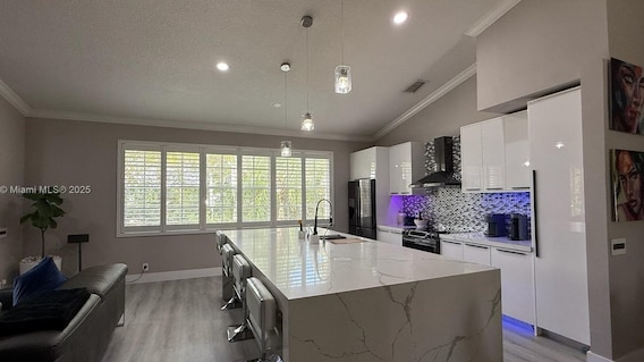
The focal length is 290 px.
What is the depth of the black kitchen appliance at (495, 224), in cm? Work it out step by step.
Opposite edges: (496, 213), (496, 237)
Actual size ≈ 30.5 cm
Size in the image = 237 - 213 = 24 px
Depth = focal length × actual size / size in the image = 290 × 30.5 / 24 = 368.5 cm
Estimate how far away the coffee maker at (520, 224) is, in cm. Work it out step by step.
Opposite edges: (519, 213), (519, 240)
Actual size ≈ 30.7 cm
Size in the image = 240 - 213 = 27 px
Depth = focal length × actual size / size in the image = 290 × 30.7 / 27 = 329.7 cm
